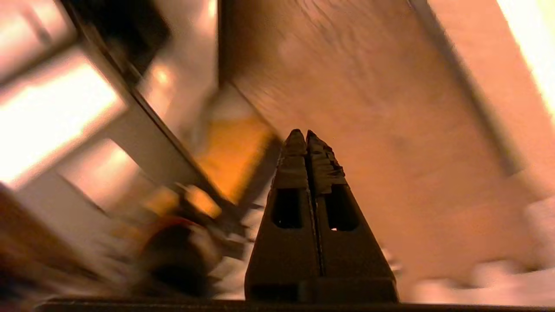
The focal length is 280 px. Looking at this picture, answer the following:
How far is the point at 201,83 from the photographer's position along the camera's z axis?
45.8 centimetres

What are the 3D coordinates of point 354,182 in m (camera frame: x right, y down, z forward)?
(0.208, 0.071, 0.759)

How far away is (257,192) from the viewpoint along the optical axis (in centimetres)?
78.9

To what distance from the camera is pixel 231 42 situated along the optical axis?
0.655 m

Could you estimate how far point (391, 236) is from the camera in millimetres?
795

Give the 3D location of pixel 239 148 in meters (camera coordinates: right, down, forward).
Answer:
(-0.106, -0.020, 0.758)

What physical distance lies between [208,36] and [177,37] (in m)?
0.051

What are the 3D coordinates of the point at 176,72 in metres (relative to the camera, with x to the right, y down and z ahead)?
(-0.161, -0.133, 0.442)

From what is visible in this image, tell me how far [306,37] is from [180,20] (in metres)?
0.314

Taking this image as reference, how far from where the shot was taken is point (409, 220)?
0.774m

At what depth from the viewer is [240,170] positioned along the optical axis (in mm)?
768

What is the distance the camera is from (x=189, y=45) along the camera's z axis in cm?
41.4

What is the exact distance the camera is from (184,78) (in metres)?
0.448

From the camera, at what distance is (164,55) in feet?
1.410
